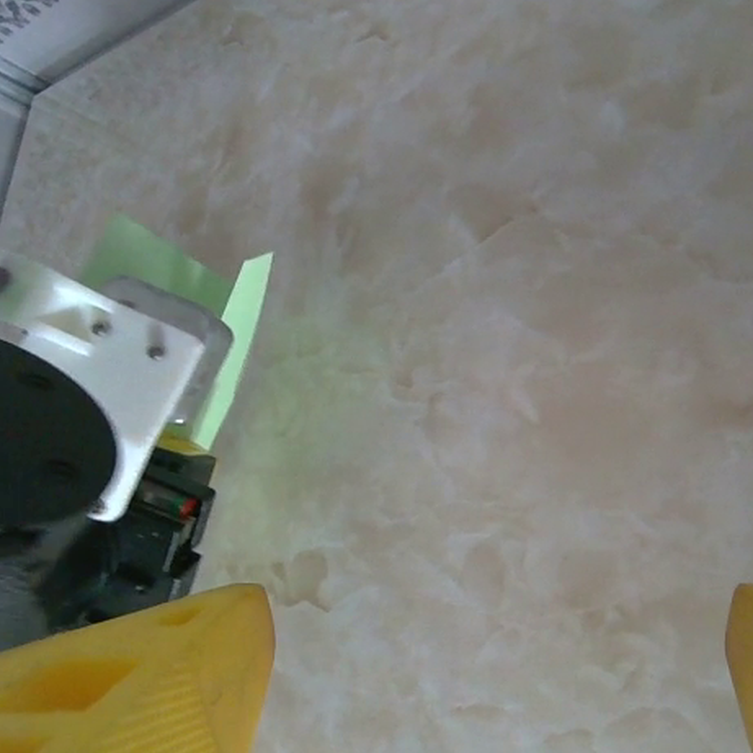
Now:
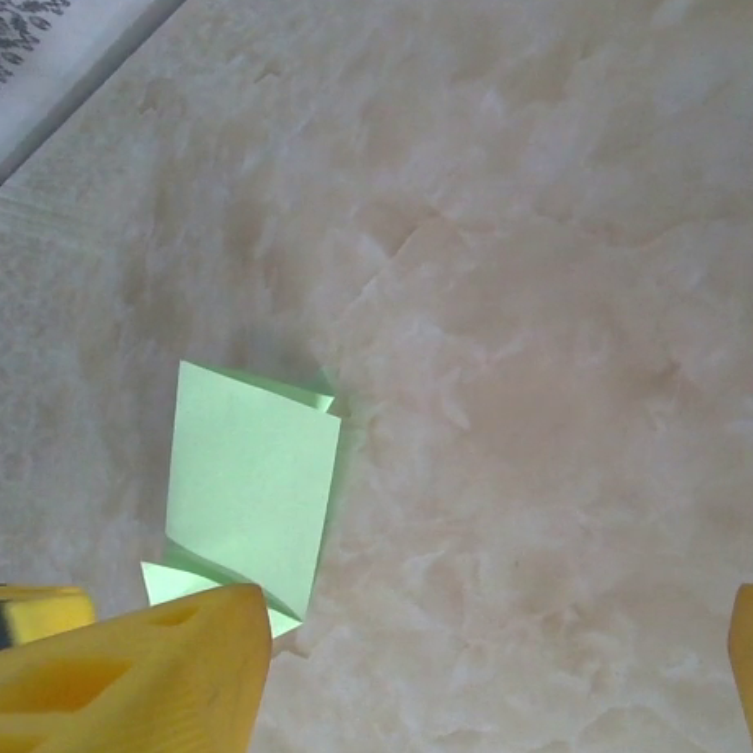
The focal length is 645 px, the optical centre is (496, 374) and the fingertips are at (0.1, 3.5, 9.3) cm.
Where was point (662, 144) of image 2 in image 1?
out of view
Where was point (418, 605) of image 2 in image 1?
[456, 580]
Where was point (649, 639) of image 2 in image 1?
[690, 650]
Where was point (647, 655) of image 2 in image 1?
[686, 664]
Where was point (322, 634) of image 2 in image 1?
[347, 591]
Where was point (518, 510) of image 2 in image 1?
[575, 508]
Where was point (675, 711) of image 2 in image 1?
[705, 720]
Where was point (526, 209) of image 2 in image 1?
[630, 226]
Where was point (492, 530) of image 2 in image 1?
[545, 522]
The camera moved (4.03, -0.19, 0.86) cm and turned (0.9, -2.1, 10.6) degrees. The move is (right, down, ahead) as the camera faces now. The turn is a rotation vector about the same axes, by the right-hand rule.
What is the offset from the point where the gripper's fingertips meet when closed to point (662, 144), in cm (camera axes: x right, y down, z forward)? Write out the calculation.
Match in image 1: out of view, so can't triangulate
Depth: about 21.9 cm
Right of the camera = (x - centre x) * depth / focal length = (662 - 496) * 21.9 / 645 = 5.6 cm
Down from the camera = (y - centre y) * depth / focal length = (144 - 374) * 21.9 / 645 = -7.8 cm
Offset = (right, down, depth) - fingertips = (5.6, -7.8, 21.9) - (0.1, 3.5, 9.3) = (5.5, -11.3, 12.6) cm
Would the fingertips close on that exact spot? no
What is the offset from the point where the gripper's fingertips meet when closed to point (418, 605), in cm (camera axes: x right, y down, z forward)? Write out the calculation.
Match in image 1: (456, 580)
Lens distortion: small
Without the rotation = (456, 580) rotated by (-0.9, 2.1, -10.6) degrees = (519, 593)
Parallax in x = 519 - 418 = 101 px
Pixels from centre = 519 - 496 = 23 px
Depth = (focal length * move right - pixels from centre * move ahead) / parallax = (645 * 4.03 - 23 * 0.86) / 101 = (2599.35 - 19.78) / 101 = 2579.57 / 101 = 25.5 cm
Right of the camera = (x - centre x) * depth / focal length = (418 - 496) * 25.5 / 645 = -3.1 cm
Down from the camera = (y - centre y) * depth / focal length = (605 - 374) * 25.5 / 645 = 9.1 cm
Offset = (right, down, depth) - fingertips = (-3.1, 9.1, 25.5) - (0.1, 3.5, 9.3) = (-3.2, 5.6, 16.2) cm
Would the fingertips close on that exact spot? no
